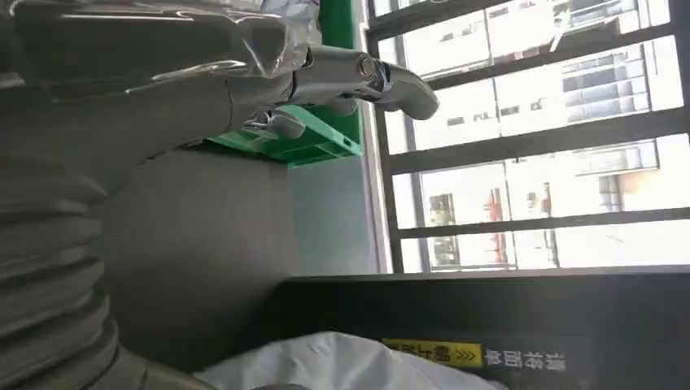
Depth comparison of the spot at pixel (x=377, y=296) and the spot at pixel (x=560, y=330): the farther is the spot at pixel (x=377, y=296).
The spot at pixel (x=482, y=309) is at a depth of 33.2 centimetres.
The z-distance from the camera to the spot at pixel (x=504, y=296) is 32.5 centimetres.
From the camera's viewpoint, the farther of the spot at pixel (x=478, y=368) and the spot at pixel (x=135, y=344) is the spot at pixel (x=478, y=368).
